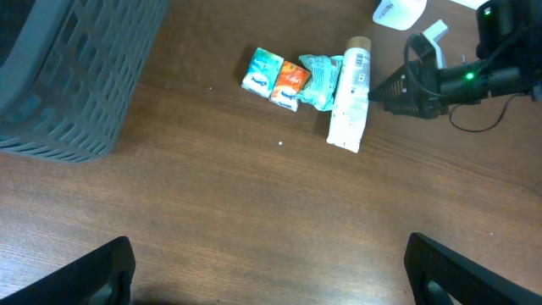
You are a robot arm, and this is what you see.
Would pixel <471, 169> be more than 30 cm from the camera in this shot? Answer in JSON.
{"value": true}
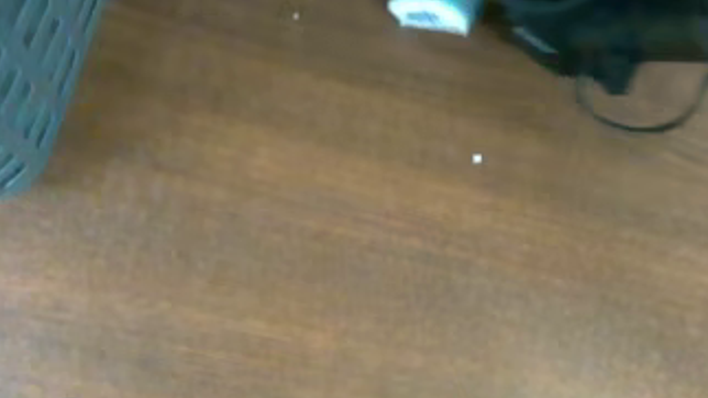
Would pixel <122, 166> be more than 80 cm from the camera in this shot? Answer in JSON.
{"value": false}
